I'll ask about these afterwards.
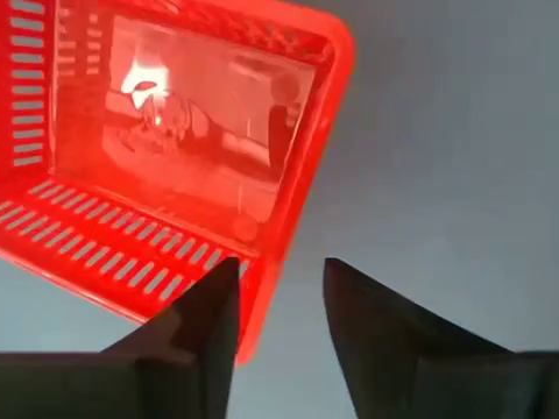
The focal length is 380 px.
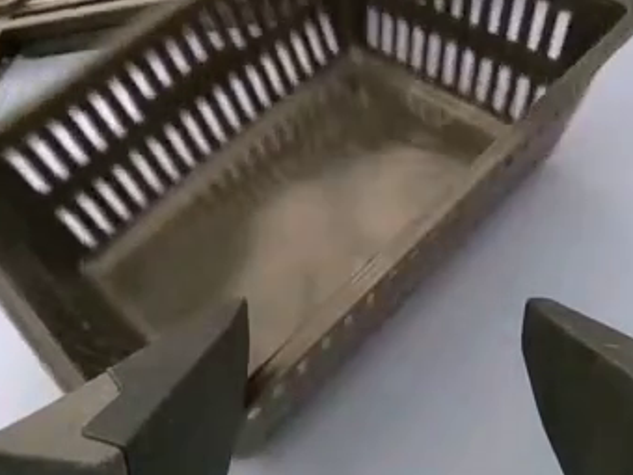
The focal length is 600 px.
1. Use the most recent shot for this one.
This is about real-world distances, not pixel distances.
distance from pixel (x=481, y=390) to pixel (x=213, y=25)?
5.2 in.
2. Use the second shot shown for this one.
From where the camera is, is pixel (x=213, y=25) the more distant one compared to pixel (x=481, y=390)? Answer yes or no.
Yes.
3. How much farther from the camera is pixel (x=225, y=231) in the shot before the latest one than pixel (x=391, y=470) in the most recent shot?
1.9 in.
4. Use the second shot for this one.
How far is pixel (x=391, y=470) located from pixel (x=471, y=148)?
3.9 in.
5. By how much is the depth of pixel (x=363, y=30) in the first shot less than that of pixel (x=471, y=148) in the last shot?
1.5 in.
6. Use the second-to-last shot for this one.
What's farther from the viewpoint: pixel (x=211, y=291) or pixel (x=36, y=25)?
Pixel (x=36, y=25).
